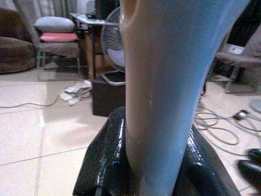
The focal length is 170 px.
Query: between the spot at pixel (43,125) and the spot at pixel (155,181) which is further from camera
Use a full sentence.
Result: Of the spot at pixel (43,125) and the spot at pixel (155,181), the camera is farther from the spot at pixel (43,125).
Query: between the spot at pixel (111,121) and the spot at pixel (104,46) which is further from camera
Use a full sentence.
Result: Of the spot at pixel (111,121) and the spot at pixel (104,46), the camera is farther from the spot at pixel (104,46).
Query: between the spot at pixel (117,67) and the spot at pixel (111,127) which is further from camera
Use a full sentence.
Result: Of the spot at pixel (117,67) and the spot at pixel (111,127), the camera is farther from the spot at pixel (117,67).
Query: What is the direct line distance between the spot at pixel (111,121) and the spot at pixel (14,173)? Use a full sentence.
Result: Between the spot at pixel (111,121) and the spot at pixel (14,173), the distance is 101.2 cm.
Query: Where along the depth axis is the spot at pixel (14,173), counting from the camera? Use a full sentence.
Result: The depth of the spot at pixel (14,173) is 82.4 cm.
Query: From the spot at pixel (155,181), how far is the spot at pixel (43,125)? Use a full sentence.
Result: The distance separating the spot at pixel (155,181) and the spot at pixel (43,125) is roughly 122.6 cm.
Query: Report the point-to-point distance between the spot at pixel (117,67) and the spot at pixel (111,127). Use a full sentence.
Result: The distance from the spot at pixel (117,67) to the spot at pixel (111,127) is 106.2 cm.
